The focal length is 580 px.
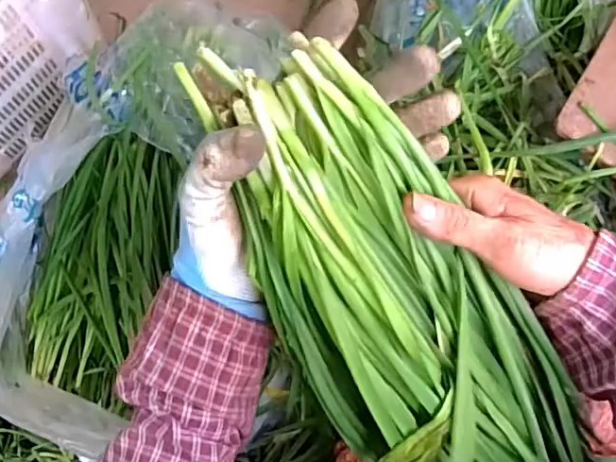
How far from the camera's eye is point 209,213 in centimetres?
27.5

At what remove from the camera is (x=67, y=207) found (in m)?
0.661

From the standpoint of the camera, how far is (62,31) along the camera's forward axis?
83.6 cm

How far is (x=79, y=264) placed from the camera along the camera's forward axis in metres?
0.702

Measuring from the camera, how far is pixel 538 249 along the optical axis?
0.273m

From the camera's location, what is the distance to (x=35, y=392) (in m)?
0.656

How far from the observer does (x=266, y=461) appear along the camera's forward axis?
0.659 m

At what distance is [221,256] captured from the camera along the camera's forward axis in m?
0.297

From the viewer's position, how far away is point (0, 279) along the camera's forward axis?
0.646 meters
